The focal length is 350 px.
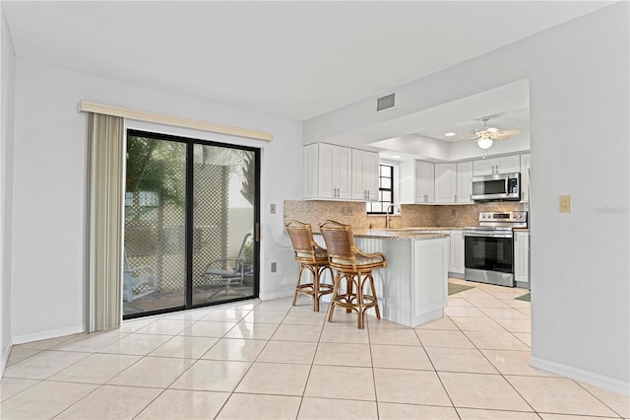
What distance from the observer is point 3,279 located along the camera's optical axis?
8.25 ft

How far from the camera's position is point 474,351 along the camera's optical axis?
2816 mm

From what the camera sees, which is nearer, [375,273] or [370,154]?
[375,273]

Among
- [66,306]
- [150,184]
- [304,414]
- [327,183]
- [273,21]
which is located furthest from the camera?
[327,183]

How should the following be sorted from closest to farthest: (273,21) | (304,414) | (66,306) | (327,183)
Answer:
1. (304,414)
2. (273,21)
3. (66,306)
4. (327,183)

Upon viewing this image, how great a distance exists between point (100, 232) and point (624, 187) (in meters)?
4.05

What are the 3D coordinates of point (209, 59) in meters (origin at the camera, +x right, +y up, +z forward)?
(-0.91, 1.29, 3.04)

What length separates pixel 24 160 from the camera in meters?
2.97

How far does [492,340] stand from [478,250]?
306 centimetres

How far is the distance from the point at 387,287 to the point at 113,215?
2.81 metres

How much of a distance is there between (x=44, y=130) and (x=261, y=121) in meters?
2.28

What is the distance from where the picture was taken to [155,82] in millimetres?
3525

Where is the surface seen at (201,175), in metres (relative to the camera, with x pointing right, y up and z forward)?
(-1.34, 0.40, 4.16)

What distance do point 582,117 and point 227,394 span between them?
9.36ft

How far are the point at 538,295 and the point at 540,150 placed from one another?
1.03 metres

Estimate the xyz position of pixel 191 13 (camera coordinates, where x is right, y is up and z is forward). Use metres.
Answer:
(-0.82, 1.31, 2.35)

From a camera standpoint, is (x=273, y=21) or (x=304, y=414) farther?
(x=273, y=21)

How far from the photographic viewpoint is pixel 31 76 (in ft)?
9.96

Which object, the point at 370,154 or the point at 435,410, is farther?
the point at 370,154

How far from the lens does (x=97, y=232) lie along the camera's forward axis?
3.28 metres

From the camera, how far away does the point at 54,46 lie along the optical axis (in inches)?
111

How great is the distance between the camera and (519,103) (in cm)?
304

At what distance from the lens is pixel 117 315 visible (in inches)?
133
